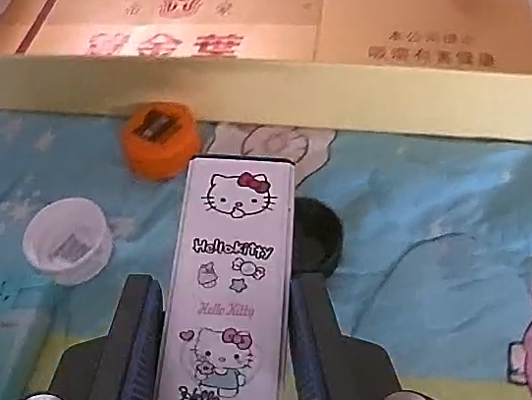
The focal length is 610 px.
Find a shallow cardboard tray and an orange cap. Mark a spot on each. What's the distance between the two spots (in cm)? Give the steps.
Shallow cardboard tray: pixel (241, 97), depth ≈ 23.2 cm
Orange cap: pixel (158, 137), depth ≈ 22.9 cm
Difference across the image ≈ 3.5 cm
Depth difference = 23.2 - 22.9 = 0.3 cm
Total distance = √(difference across the image² + depth difference²) = √(3.5² + 0.3²) = 3.5 cm
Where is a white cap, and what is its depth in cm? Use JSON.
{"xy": [67, 240], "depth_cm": 20.1}
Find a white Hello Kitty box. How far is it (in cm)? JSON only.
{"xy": [232, 230], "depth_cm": 12.8}
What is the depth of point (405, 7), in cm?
27.7
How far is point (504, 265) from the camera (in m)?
0.18
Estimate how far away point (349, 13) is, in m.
0.28
